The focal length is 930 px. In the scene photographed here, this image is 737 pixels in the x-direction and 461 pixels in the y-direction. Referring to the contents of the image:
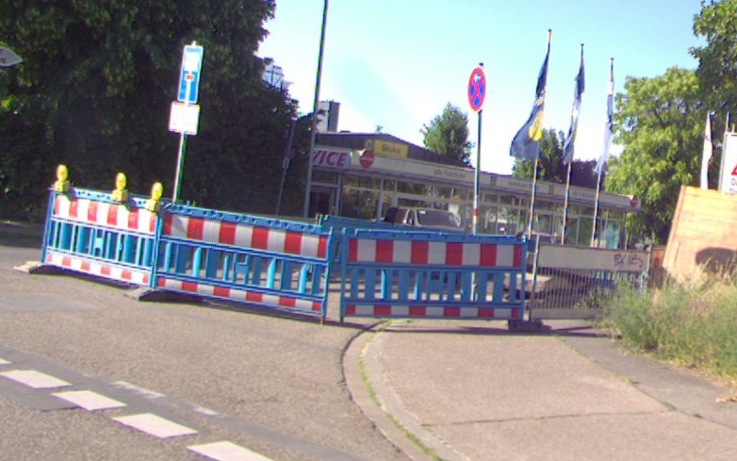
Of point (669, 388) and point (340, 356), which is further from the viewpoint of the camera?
point (340, 356)

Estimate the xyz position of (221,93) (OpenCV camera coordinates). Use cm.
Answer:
(-323, -305, 2283)

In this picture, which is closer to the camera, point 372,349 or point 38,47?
point 372,349

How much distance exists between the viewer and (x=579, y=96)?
106 ft

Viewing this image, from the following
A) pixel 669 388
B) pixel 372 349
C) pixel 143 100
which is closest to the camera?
pixel 669 388

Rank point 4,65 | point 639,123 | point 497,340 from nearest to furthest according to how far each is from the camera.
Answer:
point 497,340 < point 4,65 < point 639,123

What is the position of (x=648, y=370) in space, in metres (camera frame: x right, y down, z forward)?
(2.69, 1.31, 8.65)

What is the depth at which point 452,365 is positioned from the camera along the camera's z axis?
343 inches

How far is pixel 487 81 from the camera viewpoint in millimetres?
11918

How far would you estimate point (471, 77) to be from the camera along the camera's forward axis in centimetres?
1264

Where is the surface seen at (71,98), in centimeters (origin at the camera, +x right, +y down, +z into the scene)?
(-597, -265, 2131)

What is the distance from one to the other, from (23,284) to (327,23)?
1385cm

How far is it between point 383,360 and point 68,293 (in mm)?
4221

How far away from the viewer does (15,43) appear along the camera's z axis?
2084cm

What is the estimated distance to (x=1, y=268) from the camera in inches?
522

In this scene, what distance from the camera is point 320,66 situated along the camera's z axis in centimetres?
2410

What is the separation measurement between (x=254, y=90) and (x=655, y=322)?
53.1ft

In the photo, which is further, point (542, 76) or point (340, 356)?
point (542, 76)

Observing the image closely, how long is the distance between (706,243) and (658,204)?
168 ft

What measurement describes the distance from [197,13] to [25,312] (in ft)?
44.2

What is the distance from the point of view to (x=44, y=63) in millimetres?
21609

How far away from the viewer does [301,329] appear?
10.4 m

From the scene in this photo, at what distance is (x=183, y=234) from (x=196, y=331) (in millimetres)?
2205
